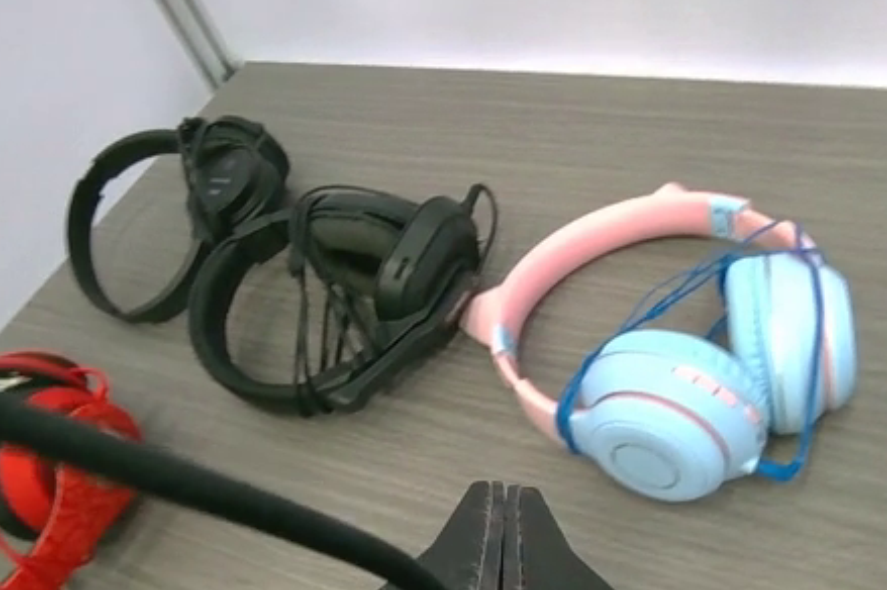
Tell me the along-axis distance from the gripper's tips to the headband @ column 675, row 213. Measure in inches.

I'd say 12.5 inches.

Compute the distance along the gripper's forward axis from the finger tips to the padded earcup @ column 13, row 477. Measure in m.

0.158 meters forward.

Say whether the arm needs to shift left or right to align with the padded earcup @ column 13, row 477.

Pretty sure it's left.

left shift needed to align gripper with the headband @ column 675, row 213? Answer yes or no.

No

